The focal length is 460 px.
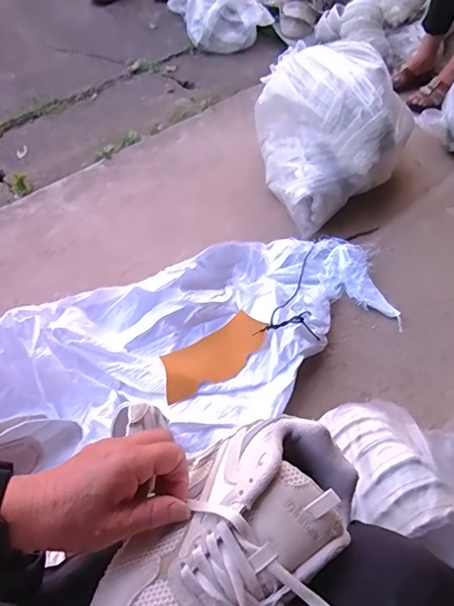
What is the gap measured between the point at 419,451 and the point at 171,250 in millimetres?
767

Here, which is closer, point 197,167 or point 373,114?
point 373,114

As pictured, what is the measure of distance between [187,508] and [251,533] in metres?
0.052

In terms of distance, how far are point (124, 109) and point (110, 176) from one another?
394mm

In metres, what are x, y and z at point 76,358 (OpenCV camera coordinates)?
(-0.293, 0.109, 0.882)

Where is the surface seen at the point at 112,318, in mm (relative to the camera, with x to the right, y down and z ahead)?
(-253, 35, 1006)

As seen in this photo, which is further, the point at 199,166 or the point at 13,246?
the point at 199,166

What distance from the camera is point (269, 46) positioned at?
2.152 metres

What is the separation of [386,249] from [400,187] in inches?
12.69

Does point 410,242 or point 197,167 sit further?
point 197,167

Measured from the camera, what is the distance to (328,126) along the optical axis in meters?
1.152

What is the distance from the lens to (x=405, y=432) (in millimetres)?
664

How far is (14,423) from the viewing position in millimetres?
748

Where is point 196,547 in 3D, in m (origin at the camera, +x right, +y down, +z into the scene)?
(-0.021, 0.171, 0.313)

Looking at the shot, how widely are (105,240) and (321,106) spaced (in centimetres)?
63.4

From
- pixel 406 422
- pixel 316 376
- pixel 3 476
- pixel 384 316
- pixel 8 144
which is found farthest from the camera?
pixel 8 144

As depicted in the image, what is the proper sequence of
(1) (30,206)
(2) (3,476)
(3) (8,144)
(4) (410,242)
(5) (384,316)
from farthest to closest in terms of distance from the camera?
(3) (8,144) → (1) (30,206) → (4) (410,242) → (5) (384,316) → (2) (3,476)

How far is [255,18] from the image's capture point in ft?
6.823

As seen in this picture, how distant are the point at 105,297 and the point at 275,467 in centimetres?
78.1

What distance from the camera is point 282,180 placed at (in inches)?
49.06

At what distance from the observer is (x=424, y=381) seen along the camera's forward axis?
923mm

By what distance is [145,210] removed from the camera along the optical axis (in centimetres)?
126.5

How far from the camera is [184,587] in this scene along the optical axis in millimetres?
304
